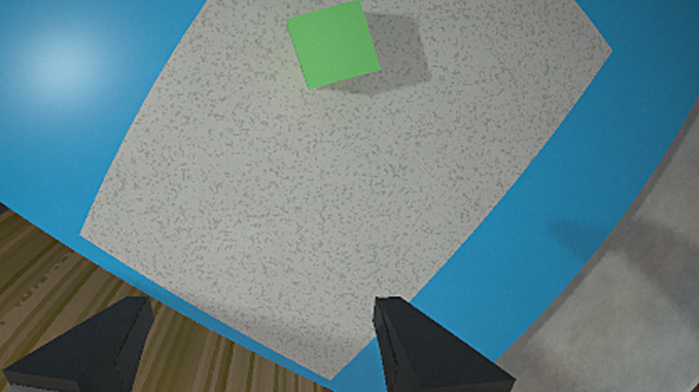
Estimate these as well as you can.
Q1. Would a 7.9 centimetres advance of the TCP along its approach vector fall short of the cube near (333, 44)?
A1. yes

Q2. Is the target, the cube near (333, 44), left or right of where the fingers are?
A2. Confirmed: right.

